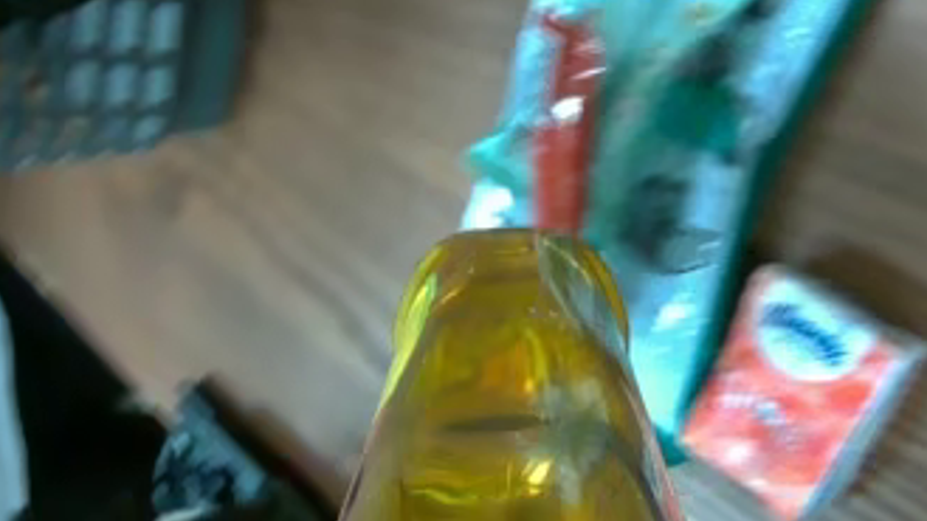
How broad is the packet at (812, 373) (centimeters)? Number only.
5.4
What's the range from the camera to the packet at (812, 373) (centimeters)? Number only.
28.6
